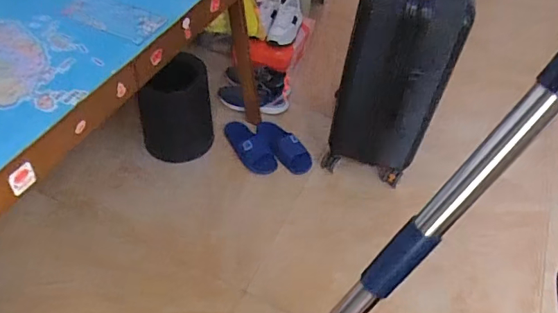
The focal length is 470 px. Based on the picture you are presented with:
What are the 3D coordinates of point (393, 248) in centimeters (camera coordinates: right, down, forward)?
(8.3, 6.7, 33.9)

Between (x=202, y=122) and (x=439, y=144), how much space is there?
893 millimetres

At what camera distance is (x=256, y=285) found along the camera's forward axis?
4.574ft

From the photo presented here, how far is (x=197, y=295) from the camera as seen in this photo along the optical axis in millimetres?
1400

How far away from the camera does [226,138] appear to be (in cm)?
173.6

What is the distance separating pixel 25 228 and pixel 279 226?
76.2cm

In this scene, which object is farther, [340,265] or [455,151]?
[455,151]

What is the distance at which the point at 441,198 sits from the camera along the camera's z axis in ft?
1.029

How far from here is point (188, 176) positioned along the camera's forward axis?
164.2cm

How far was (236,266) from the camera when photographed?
1471 mm

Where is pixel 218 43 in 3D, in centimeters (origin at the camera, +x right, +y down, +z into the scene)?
(-25.7, -48.5, 199.9)

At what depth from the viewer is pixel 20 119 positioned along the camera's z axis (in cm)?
72.2

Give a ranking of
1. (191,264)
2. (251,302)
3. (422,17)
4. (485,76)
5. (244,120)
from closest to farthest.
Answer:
1. (422,17)
2. (251,302)
3. (191,264)
4. (244,120)
5. (485,76)

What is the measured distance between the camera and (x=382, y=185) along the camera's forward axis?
1.689 metres

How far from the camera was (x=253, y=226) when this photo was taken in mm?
1565

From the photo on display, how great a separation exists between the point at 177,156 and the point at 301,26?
80.1 cm

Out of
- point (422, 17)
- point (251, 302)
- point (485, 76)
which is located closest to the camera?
point (422, 17)

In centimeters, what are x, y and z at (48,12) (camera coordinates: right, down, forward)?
(-42.9, -26.8, 87.6)

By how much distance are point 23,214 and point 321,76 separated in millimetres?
1260

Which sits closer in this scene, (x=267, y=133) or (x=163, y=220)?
(x=163, y=220)

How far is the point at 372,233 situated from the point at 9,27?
116.1cm

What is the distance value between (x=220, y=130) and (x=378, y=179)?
1.980 feet

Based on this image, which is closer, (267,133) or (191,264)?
(191,264)
